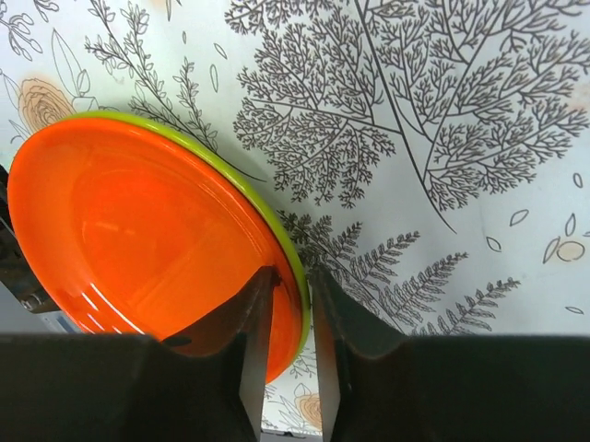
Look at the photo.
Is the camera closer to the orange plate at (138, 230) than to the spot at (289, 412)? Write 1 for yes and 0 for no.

1

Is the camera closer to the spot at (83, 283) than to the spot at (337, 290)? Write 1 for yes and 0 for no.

0

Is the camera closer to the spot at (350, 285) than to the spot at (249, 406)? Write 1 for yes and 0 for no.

0

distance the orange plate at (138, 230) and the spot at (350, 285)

around 10.5 centimeters

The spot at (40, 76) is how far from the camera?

around 15.8 centimeters

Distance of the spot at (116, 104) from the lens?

around 15.0 centimeters

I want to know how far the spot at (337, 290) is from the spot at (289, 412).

around 15.6 centimeters

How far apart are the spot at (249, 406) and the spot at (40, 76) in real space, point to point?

around 16.7 centimeters

